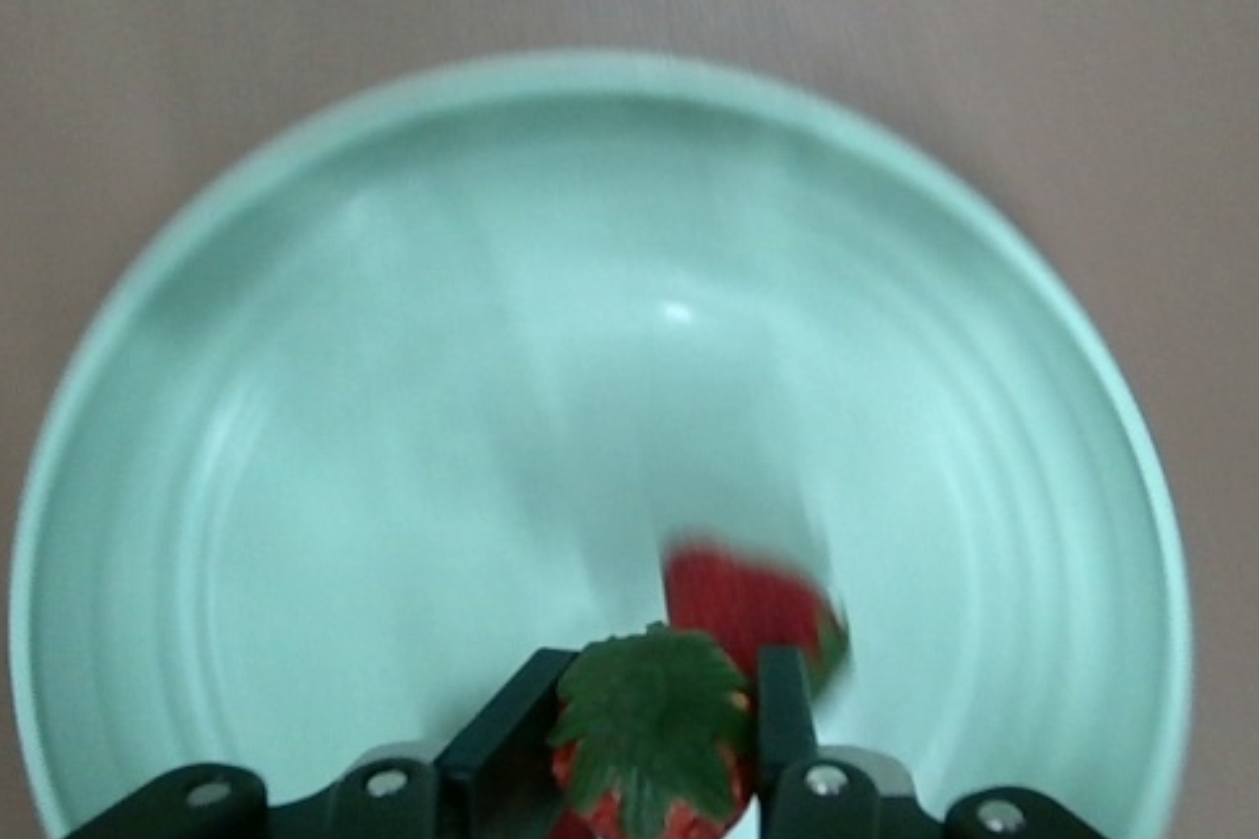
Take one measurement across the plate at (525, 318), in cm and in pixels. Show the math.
Real span ~ 18.5 cm
Edges: (43, 438), (1156, 459)
Span in the image = sqrt((1156 - 43)**2 + (459 - 438)**2) = 1113 px
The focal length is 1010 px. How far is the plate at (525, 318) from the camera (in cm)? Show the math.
Depth = focal length * real span / span in the image = 1010 * 18.5 / 1113 = 16.8 cm
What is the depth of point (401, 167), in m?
0.169
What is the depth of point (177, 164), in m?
0.186
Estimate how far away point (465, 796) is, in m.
0.115
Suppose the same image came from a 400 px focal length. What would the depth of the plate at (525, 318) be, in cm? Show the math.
Depth = focal length * real span / span in the image = 400 * 18.5 / 1113 = 6.6 cm
